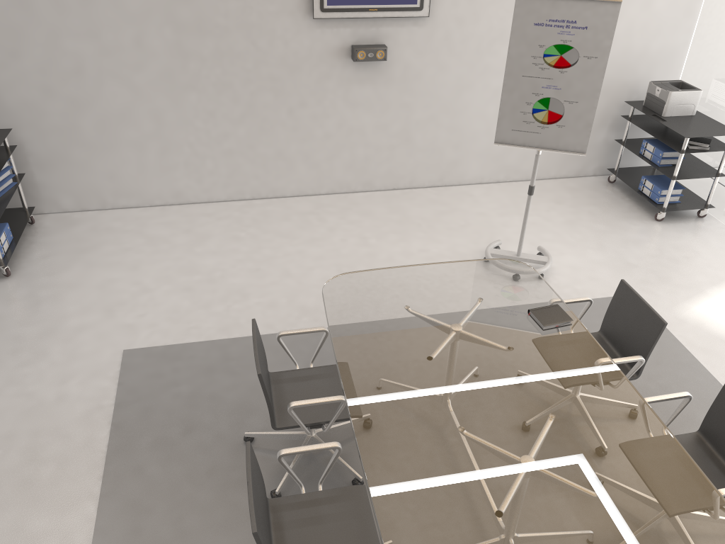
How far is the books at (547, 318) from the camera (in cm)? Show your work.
Edges: (527, 311), (572, 321)
True span ~ 25.1 cm
Span in the image = sqrt((572 - 527)**2 + (321 - 311)**2) = 46 px
Focal length ~ 630 px
Distance from the camera = focal length * true span / span in the image = 630 * 25.1 / 46 = 343.8 cm
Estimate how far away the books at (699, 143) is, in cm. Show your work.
Edges: (688, 141), (710, 144)
True span ~ 19.8 cm
Span in the image = sqrt((710 - 688)**2 + (144 - 141)**2) = 22 px
Distance from the camera = focal length * true span / span in the image = 630 * 19.8 / 22 = 567.0 cm
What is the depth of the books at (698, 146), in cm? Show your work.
Edges: (688, 145), (709, 147)
True span ~ 18.8 cm
Span in the image = sqrt((709 - 688)**2 + (147 - 145)**2) = 21 px
Distance from the camera = focal length * true span / span in the image = 630 * 18.8 / 21 = 564.0 cm
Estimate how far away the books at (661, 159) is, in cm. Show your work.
Edges: (640, 154), (678, 158)
True span ~ 36.9 cm
Span in the image = sqrt((678 - 640)**2 + (158 - 154)**2) = 38 px
Distance from the camera = focal length * true span / span in the image = 630 * 36.9 / 38 = 611.8 cm
